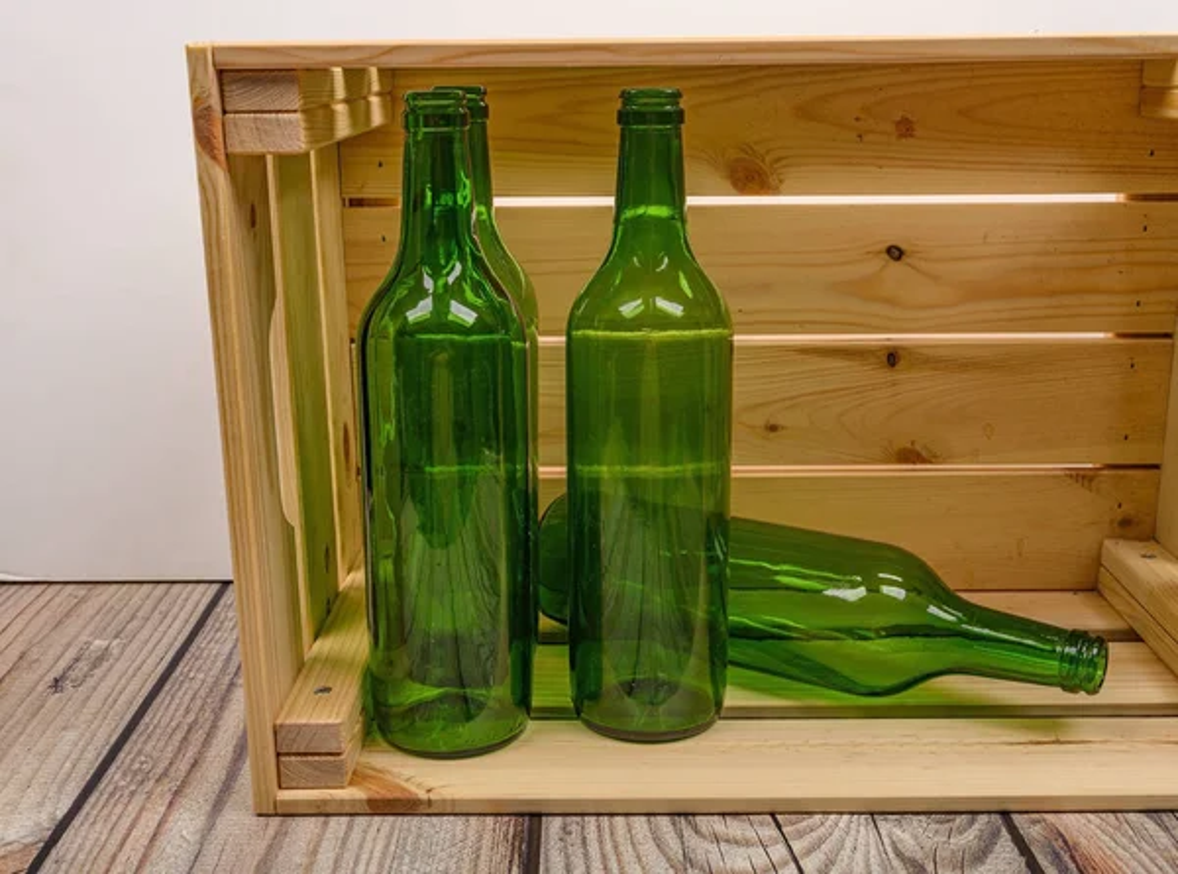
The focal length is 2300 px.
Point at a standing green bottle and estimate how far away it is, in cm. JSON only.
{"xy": [446, 464], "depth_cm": 102.9}
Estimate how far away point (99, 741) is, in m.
1.10
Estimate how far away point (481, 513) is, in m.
1.03
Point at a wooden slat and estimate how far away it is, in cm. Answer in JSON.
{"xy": [248, 419], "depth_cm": 98.6}
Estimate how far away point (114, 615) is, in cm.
130.2
